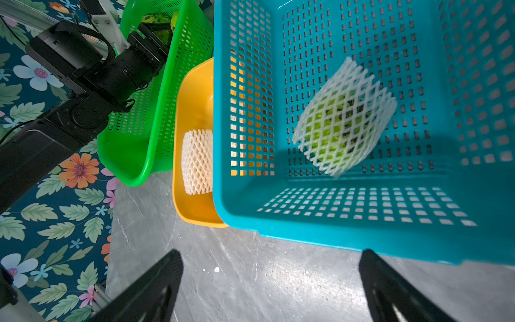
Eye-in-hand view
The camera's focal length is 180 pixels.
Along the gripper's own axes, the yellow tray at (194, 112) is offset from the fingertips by 0.142 meters to the left, 0.004 meters up and 0.287 meters forward.
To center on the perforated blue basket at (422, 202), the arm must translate right.
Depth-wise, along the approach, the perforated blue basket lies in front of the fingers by 0.055 meters.
